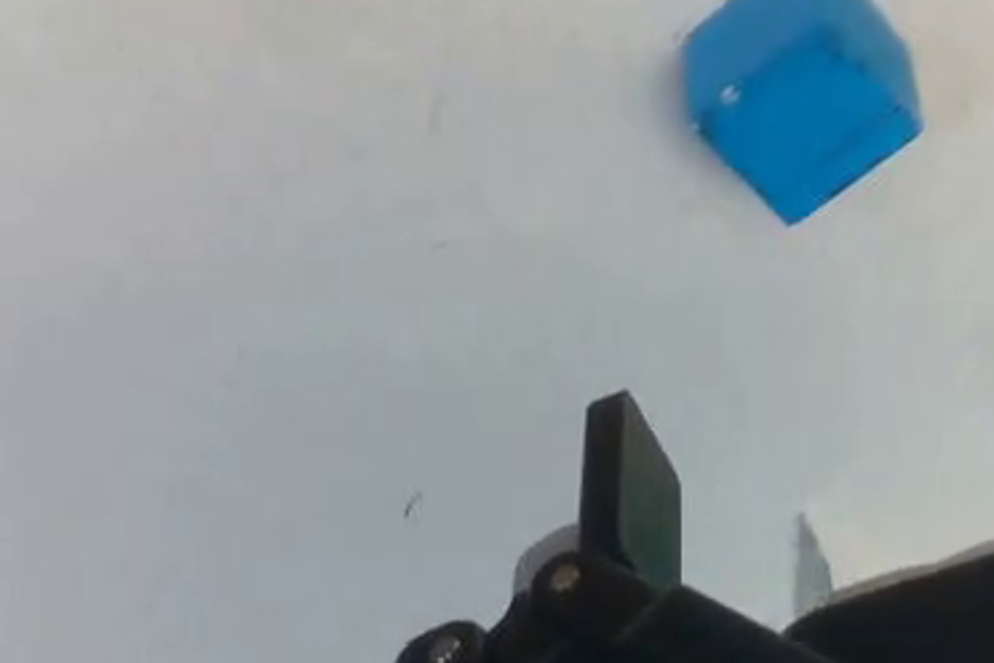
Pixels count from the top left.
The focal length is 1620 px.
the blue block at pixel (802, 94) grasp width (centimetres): 6.4
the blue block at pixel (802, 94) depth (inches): 18.0
